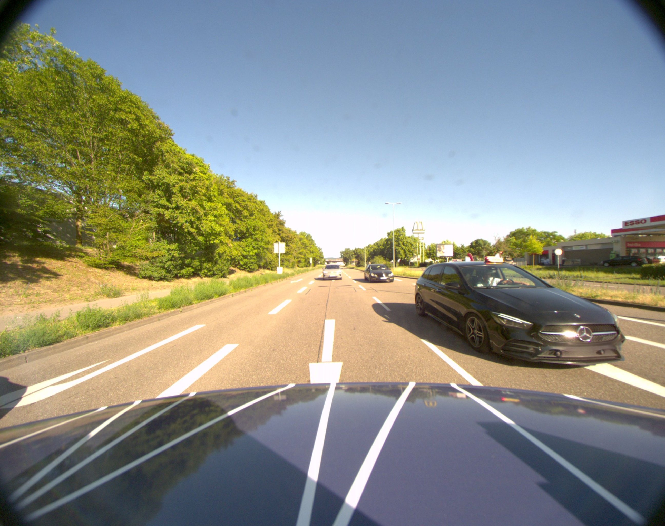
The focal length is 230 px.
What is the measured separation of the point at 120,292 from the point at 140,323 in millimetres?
6482

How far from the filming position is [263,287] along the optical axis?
694 inches

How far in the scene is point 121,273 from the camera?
13294mm

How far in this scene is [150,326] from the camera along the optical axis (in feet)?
22.5

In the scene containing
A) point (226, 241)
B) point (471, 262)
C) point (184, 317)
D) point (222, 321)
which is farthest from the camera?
point (471, 262)

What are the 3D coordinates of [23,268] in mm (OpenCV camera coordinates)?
(-13024, 119, 9808)

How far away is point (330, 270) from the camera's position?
22.6 meters

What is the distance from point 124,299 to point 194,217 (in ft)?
21.2

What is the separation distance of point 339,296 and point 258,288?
718 cm

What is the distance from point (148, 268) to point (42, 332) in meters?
9.40

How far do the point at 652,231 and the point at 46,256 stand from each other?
198ft

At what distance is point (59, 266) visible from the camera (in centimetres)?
1113

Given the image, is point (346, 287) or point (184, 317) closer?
point (184, 317)

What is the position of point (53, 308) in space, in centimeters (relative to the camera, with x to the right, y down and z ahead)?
(-973, 150, 810)

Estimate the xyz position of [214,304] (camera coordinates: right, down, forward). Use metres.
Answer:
(-5.34, 1.72, 10.46)

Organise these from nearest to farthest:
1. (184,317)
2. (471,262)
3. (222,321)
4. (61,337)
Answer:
(61,337) → (222,321) → (184,317) → (471,262)

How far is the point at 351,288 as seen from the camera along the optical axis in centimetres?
1533

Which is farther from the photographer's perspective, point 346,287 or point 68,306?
point 346,287

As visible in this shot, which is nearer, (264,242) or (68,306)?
(68,306)

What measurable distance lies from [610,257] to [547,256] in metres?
22.2

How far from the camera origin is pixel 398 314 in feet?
24.5

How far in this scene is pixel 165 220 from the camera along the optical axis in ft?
41.4

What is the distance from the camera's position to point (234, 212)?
97.1 ft
